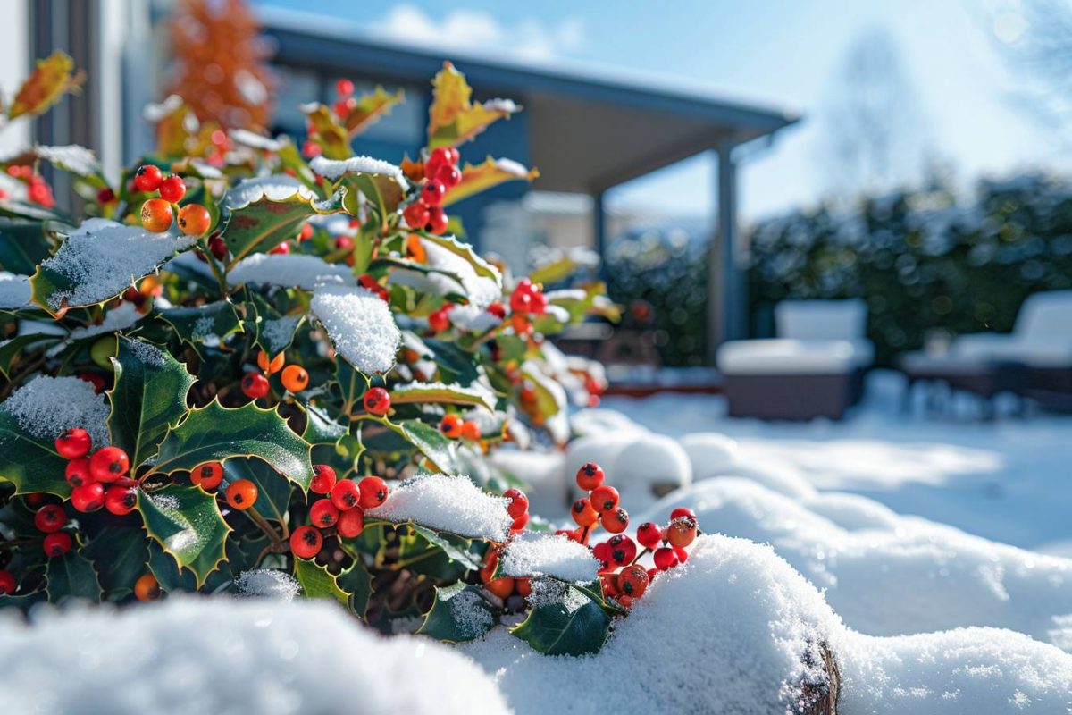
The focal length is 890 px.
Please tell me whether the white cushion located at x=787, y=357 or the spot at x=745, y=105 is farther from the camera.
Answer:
The spot at x=745, y=105.
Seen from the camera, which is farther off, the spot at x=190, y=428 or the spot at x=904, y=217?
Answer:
The spot at x=904, y=217.
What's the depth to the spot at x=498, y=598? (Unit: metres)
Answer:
0.79 m.
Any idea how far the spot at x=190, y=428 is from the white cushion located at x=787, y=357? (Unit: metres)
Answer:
4.01 m.
